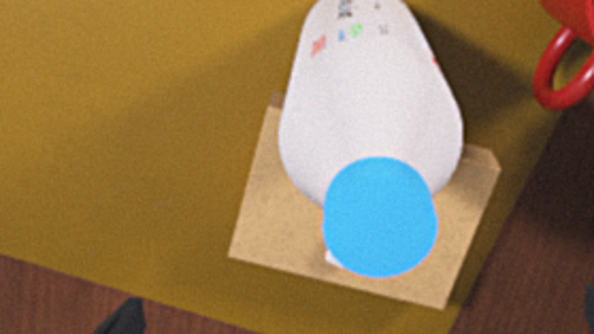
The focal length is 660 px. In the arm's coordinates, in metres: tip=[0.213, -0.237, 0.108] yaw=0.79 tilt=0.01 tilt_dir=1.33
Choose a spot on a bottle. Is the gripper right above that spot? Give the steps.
Bottle: at (371, 126)
Spot straight below the gripper: (359, 230)
Error right in the image ≈ 0.006 m
Error up in the image ≈ 0.017 m
Image right, in the arm's axes = (cos(yaw), sin(yaw)) = (cos(0.79), sin(0.79)) = (0.704, 0.710)
Image up, in the arm's axes = (-sin(yaw), cos(yaw)) = (-0.710, 0.704)
Move = error right · image right + error up · image up = 0.006 · (0.704, 0.710) + 0.017 · (-0.710, 0.704) = (-0.008, 0.016) m
Goal = tip + move = (0.213, -0.237) + (-0.008, 0.016) = (0.205, -0.221) m
Distance to move = √((-0.008)² + 0.016²) = 0.018 m
Lined up (within 0.02 m)? 0.018 < 0.02, so yes
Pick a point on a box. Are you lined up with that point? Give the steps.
Box: at (299, 224)
Spot straight below the gripper: (359, 230)
Error right in the image ≈ -0.032 m
Error up in the image ≈ -0.095 m
Image right, in the arm's axes = (cos(yaw), sin(yaw)) = (cos(0.79), sin(0.79)) = (0.704, 0.710)
Image up, in the arm's axes = (-sin(yaw), cos(yaw)) = (-0.710, 0.704)
Move = error right · image right + error up · image up = -0.032 · (0.704, 0.710) + (-0.095) · (-0.710, 0.704) = (0.045, -0.090) m
Goal = tip + move = (0.213, -0.237) + (0.045, -0.090) = (0.258, -0.327) m
Distance to move = √(0.045² + (-0.090)²) = 0.101 m
Lined up (within 0.02 m)? 0.101 ≥ 0.02, so no
